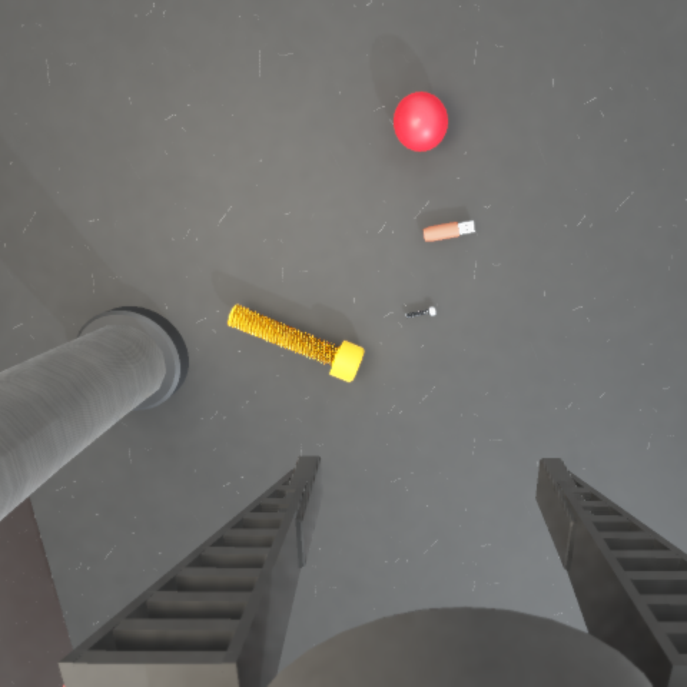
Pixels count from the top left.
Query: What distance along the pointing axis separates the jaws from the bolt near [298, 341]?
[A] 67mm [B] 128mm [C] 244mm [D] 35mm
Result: [C] 244mm
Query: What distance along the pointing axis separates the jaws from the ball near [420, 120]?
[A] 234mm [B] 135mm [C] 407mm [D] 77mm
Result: [A] 234mm
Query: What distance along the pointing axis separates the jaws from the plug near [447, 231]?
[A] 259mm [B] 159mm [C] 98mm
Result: [A] 259mm
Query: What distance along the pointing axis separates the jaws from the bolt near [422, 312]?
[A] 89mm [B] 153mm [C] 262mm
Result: [C] 262mm
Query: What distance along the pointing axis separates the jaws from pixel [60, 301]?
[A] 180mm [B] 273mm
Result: [B] 273mm
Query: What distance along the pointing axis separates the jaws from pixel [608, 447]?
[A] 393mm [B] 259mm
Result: [B] 259mm
